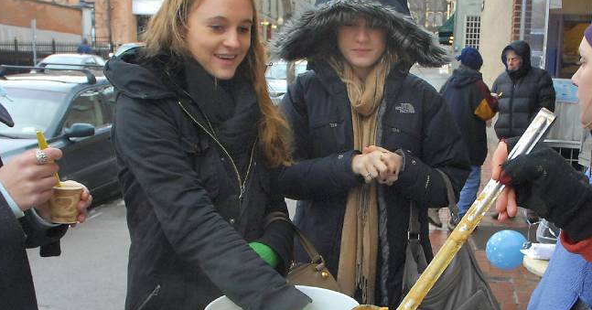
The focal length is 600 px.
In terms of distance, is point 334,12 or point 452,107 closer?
point 334,12

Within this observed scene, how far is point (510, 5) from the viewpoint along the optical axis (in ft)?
37.4

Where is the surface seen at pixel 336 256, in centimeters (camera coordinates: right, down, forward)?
(17, 42, 250)

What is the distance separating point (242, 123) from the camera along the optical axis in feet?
6.73

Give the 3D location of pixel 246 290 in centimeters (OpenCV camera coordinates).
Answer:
(-13, 36, 160)

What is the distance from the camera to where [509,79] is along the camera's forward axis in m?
6.97

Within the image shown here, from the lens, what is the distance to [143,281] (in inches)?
76.2

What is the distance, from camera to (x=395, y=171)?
232 centimetres

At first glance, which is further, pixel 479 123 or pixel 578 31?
pixel 578 31

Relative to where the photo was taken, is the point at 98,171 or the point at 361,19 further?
the point at 98,171

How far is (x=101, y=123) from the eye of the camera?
25.3 ft

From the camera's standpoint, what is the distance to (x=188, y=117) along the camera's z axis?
1934mm

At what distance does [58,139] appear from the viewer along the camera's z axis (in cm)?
674

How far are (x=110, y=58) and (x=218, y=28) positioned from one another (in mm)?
356

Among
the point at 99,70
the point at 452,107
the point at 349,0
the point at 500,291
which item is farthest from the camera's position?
the point at 99,70

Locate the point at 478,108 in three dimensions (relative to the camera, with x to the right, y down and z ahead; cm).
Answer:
(205, -52, 660)

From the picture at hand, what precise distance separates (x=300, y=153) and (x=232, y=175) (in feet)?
2.31

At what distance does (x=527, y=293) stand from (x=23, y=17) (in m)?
33.9

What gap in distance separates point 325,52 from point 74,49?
110ft

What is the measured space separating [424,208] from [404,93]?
499 mm

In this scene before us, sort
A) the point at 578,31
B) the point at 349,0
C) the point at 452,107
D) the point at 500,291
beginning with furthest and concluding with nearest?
the point at 578,31 > the point at 452,107 > the point at 500,291 > the point at 349,0

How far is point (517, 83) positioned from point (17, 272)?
6.28 metres

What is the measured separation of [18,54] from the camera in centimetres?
2878
